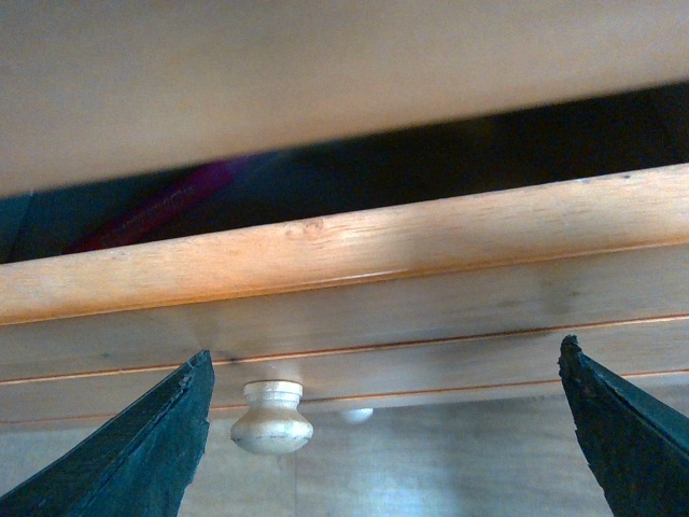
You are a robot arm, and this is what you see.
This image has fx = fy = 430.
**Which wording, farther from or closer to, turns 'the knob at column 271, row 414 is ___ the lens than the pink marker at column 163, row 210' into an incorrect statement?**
farther from

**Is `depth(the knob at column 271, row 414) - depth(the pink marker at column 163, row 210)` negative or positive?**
negative

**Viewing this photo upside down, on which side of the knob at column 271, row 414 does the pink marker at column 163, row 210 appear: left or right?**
right

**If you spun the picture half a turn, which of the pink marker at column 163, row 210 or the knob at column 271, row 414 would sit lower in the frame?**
the pink marker

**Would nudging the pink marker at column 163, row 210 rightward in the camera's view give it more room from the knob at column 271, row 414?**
no

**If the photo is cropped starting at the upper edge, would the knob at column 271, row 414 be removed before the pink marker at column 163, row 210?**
no

